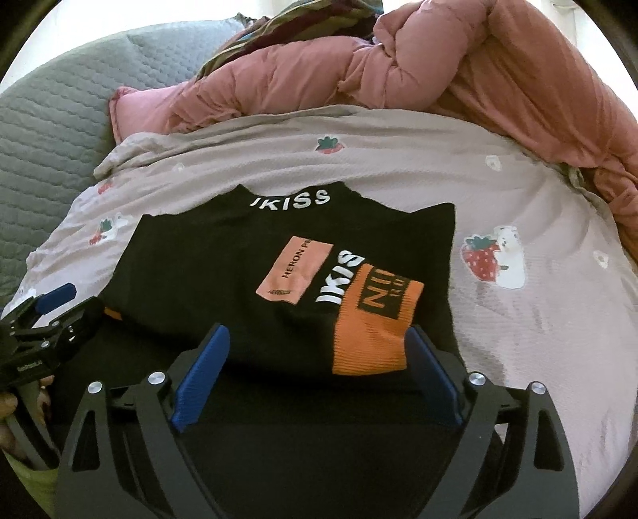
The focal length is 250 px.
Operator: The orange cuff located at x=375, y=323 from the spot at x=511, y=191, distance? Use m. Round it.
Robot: Looks like 0.30 metres.
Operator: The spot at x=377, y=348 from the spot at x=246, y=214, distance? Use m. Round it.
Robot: Looks like 0.20 metres.
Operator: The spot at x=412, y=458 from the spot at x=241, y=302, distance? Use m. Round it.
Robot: Looks like 0.16 metres.
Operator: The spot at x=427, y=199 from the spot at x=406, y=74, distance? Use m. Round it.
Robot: Looks like 0.27 metres.
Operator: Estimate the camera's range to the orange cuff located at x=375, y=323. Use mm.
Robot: I'd estimate 158 millimetres.
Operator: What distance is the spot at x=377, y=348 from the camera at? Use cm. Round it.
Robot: The spot at x=377, y=348 sits about 14 centimetres away.
